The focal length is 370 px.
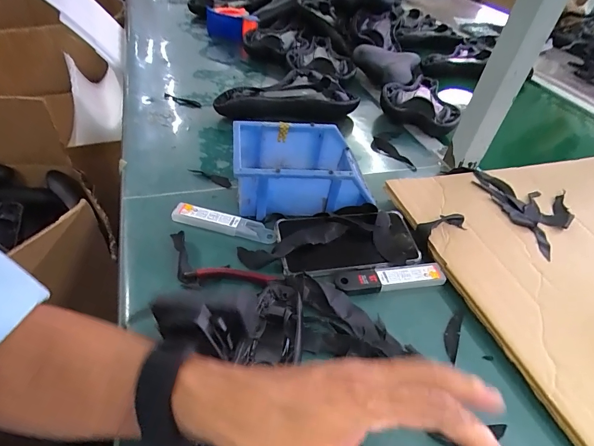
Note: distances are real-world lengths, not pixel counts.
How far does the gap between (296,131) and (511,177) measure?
1.148 feet

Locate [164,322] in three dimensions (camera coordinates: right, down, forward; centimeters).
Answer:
(-8.8, 6.6, 24.3)

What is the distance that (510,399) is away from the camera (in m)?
0.336

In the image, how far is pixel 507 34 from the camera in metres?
0.491

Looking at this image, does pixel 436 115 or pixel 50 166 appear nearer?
pixel 436 115

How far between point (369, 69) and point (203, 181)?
1.747 feet

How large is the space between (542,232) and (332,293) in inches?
12.39

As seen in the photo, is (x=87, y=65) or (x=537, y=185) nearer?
(x=537, y=185)

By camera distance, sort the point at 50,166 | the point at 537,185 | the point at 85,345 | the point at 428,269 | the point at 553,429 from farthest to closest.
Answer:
the point at 50,166 > the point at 537,185 > the point at 428,269 > the point at 553,429 > the point at 85,345

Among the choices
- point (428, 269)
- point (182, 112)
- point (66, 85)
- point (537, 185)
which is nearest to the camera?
point (428, 269)

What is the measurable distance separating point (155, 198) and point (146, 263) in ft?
0.347

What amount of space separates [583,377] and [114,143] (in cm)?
92.6

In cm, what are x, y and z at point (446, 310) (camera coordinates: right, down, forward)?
(16.4, 9.6, 40.2)

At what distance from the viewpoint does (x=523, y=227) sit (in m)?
0.499

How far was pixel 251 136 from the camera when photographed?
0.507 m

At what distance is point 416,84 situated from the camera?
0.785 m

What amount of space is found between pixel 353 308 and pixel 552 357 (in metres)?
0.197

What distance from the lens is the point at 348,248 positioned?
431mm

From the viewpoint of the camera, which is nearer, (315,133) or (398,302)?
(398,302)

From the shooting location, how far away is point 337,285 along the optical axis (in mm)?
398

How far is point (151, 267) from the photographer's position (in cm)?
39.5

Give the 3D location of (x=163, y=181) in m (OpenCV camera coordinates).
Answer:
(-0.181, -0.057, 0.497)

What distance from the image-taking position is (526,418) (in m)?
0.324
